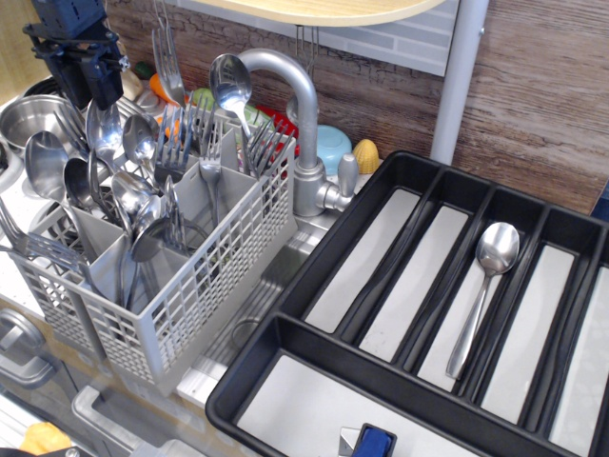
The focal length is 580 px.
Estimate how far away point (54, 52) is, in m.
0.49
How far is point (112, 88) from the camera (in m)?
0.51
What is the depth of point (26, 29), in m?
0.49
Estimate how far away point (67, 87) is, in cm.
50.8
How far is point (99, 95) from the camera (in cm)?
49.3
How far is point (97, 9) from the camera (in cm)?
48.0
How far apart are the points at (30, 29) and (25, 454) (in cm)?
37.5
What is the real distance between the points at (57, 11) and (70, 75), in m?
0.07
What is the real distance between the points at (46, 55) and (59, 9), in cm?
5.4
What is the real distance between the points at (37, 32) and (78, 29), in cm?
4.3
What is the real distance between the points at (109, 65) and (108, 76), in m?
0.03
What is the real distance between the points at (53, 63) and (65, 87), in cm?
2.4
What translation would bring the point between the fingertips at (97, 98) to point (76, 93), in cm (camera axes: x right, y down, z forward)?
-1.8, -0.4, -0.1
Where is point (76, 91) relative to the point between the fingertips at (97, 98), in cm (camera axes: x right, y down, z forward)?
-1.8, -0.6, -0.2
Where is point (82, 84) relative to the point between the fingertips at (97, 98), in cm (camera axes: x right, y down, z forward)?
-1.4, -1.3, 0.2
